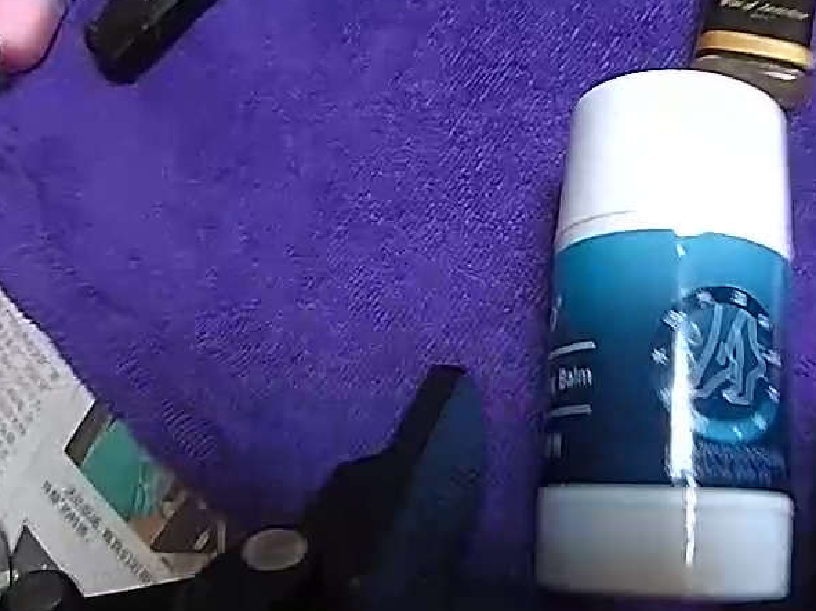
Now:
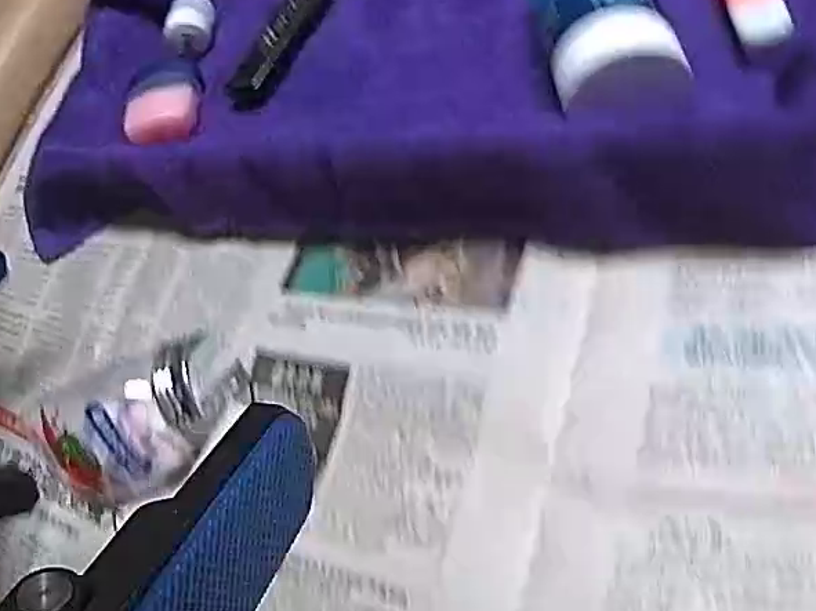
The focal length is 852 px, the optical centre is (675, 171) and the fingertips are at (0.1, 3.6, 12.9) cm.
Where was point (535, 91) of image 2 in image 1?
[506, 361]
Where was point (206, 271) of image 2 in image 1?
out of view
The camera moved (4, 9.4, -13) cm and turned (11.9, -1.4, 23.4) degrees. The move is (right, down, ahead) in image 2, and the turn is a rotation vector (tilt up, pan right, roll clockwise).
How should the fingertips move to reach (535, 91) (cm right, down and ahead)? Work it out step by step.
In image 1: (506, 361)
Lens distortion: small
Without the rotation = (506, 361) rotated by (-11.9, 1.4, -23.4) degrees = (648, 606)
Disparity in y = 606 - 91 = 515 px
Pixels from centre = 606 - 171 = 435 px
Depth = (focal length · move down - pixels from centre · move ahead) / disparity = (852 · 9.4 - 435 · (-13)) / 515 = (8008.8 - (-5655)) / 515 = 13663.8 / 515 = 26.5 cm
Right of the camera = (x - centre x) · depth / focal length = (535 - 675) · 26.5 / 852 = -4.4 cm
Down from the camera = (y - centre y) · depth / focal length = (91 - 171) · 26.5 / 852 = -2.5 cm
From the fingertips = (right, down, depth) - fingertips = (-4.4, -2.5, 26.5) - (0.1, 3.6, 12.9) = (-4.5, -6.1, 13.6) cm
Would closing now pinch that exact spot? no
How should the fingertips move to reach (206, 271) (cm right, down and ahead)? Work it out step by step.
In image 1: out of view, so can't triangulate
Depth ≈ 27.0 cm
Right of the camera ≈ -16.8 cm
Down from the camera ≈ 3.5 cm
From the fingertips = (right, down, depth) - fingertips = (-16.8, 3.5, 27.0) - (0.1, 3.6, 12.9) = (-16.9, -0.1, 14.1) cm
Would closing now pinch that exact spot? no
